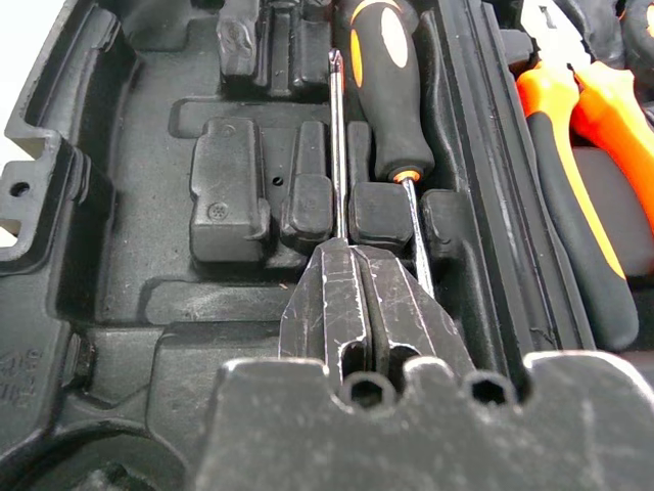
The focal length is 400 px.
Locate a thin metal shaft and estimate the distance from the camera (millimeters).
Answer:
(336,143), 126 millimeters

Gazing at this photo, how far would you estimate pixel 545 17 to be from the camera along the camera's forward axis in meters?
0.152

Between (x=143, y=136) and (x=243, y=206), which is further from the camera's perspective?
(x=143, y=136)

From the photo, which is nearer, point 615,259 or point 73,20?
point 615,259

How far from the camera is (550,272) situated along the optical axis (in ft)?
0.337

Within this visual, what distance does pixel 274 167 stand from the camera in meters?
0.129

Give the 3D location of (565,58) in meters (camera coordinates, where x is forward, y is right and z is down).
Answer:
(0.145, 0.087, -0.066)

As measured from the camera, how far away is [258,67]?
14.5 cm

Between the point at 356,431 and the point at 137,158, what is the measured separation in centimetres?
12.3

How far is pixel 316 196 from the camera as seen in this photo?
0.114m

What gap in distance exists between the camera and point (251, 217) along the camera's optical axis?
11.1 cm

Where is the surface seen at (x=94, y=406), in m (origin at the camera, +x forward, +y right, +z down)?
(0.091, -0.052, 0.038)

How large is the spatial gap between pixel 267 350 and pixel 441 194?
0.065 m

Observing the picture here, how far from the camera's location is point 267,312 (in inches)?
4.49

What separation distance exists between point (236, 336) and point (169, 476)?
33 millimetres

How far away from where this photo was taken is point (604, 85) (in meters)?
0.139

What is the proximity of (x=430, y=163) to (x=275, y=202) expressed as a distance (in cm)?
4.8
